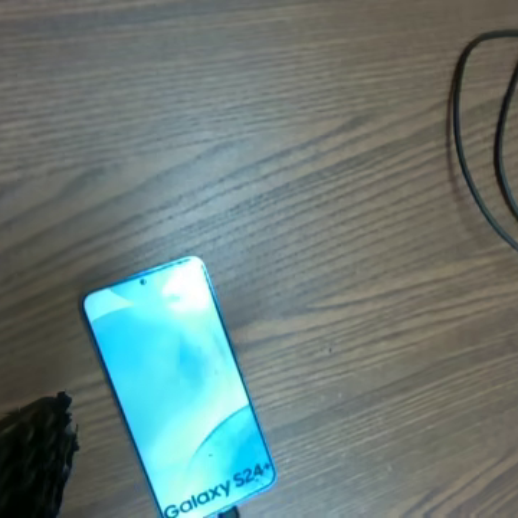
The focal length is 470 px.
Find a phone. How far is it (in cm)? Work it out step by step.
Location: (156, 321)
Endpoints: (120, 412), (239, 372)
Apparent size = sqrt((239 - 120)^2 + (412 - 372)^2) = 126 px
True size ≈ 7.3 cm
Depth = focal length * true size / apparent size = 470 * 7.3 / 126 = 27.2 cm
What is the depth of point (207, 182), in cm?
30.0
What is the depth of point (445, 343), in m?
0.356
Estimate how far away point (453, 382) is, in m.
0.358
